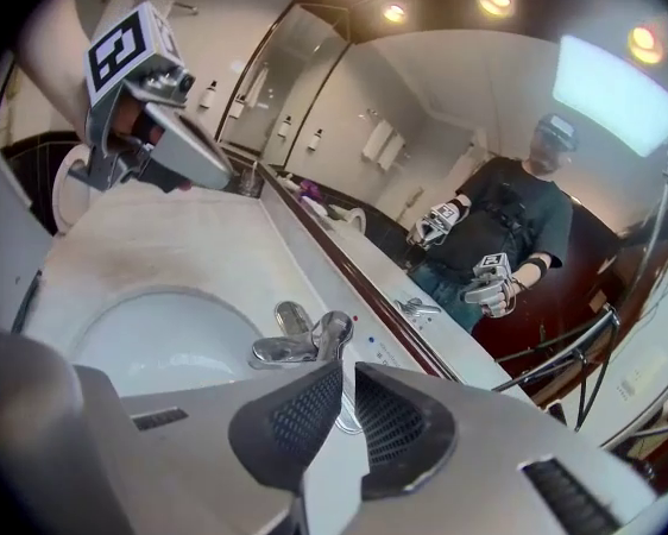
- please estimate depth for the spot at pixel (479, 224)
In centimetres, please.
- 60.7 centimetres.
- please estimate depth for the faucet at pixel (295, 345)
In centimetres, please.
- 21.7 centimetres.
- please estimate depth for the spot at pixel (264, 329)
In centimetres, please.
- 30.4 centimetres.
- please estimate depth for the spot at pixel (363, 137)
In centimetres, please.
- 135.1 centimetres.
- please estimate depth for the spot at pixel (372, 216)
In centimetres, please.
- 199.4 centimetres.
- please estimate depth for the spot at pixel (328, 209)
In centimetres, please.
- 121.9 centimetres.
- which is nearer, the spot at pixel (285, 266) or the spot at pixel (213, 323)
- The spot at pixel (213, 323).
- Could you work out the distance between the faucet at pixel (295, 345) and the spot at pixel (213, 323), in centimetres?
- 20.8 centimetres.
